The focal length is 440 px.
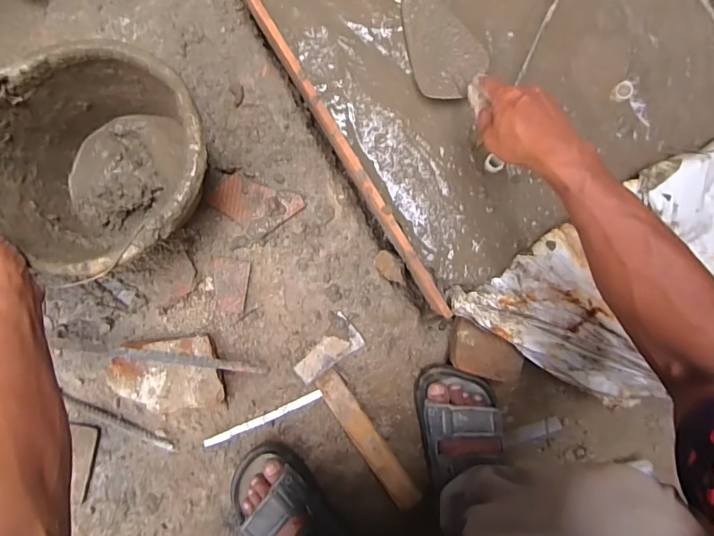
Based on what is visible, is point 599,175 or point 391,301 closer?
point 599,175

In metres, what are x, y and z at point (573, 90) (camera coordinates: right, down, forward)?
(0.292, -0.240, 0.591)

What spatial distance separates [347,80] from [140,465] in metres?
0.597

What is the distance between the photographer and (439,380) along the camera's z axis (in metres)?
0.616

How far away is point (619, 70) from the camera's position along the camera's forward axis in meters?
0.596

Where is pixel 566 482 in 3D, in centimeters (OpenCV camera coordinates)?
(14.0, 14.3, 29.2)

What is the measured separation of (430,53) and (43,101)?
456 millimetres

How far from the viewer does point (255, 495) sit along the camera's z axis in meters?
0.590

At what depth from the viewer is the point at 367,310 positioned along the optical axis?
2.056ft

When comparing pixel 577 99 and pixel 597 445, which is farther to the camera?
pixel 597 445

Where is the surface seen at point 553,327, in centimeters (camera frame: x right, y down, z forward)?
(24.9, 7.6, 55.6)

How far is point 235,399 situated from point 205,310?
0.439ft

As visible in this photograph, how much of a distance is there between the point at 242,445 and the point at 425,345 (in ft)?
0.980

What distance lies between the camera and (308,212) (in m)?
0.611

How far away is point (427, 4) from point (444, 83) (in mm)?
107

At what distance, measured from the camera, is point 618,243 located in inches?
14.58

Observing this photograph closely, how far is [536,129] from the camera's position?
16.00 inches

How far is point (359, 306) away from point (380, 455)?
0.678 feet

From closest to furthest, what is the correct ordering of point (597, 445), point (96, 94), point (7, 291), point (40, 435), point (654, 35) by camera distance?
point (40, 435), point (7, 291), point (96, 94), point (654, 35), point (597, 445)

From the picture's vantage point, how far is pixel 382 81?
0.575m

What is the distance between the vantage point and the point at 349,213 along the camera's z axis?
614 mm

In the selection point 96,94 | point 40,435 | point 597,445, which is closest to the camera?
point 40,435
